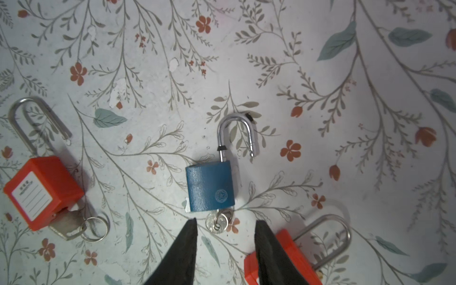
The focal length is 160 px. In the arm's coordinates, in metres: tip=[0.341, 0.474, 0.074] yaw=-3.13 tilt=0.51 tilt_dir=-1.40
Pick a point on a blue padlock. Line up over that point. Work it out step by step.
Blue padlock: pixel (209, 185)
Spot straight below the gripper: (228, 207)
Offset right in the image ≈ -0.015 m
Offset up in the image ≈ 0.016 m
Image right, in the arm's axes = (cos(yaw), sin(yaw)) = (cos(-3.13), sin(-3.13)) = (-1.000, -0.012)
Image up, in the arm's axes = (-sin(yaw), cos(yaw)) = (0.012, -1.000)
Move = offset right · image right + offset up · image up = -0.015 · (-1.000, -0.012) + 0.016 · (0.012, -1.000) = (0.015, -0.016) m
New position = tip + move = (0.341, 0.474) + (0.015, -0.016) = (0.356, 0.458) m
Length of the move = √(0.015² + (-0.016)²) = 0.022 m
Lined up before the move (within 0.02 m)? 0.022 ≥ 0.02, so no
